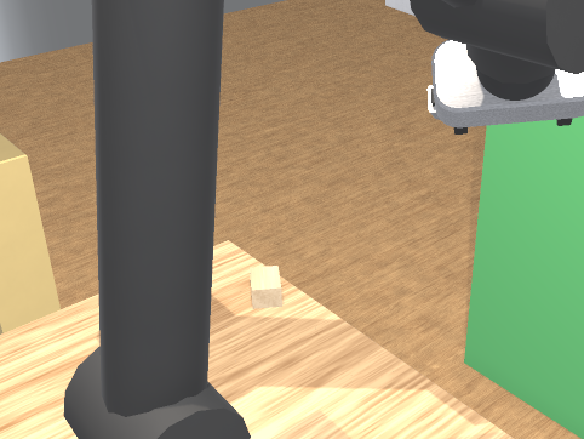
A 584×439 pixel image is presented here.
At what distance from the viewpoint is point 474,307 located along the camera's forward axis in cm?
203.7

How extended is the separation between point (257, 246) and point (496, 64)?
230.5 centimetres

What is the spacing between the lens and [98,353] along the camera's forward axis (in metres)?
0.51

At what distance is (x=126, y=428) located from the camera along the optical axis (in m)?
0.46

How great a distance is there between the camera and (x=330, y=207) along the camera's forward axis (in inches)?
117.47

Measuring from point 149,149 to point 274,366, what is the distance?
41.5cm

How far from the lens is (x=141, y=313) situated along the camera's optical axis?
1.406ft

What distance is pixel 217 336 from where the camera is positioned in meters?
0.80

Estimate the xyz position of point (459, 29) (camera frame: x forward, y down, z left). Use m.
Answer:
(0.426, -0.109, -0.097)

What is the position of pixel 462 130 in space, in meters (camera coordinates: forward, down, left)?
(0.617, -0.074, -0.142)

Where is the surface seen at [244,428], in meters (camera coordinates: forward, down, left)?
(0.486, 0.135, 0.031)

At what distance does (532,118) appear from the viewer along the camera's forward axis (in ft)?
1.78

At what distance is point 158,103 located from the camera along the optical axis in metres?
0.38

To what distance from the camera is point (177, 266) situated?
0.42m
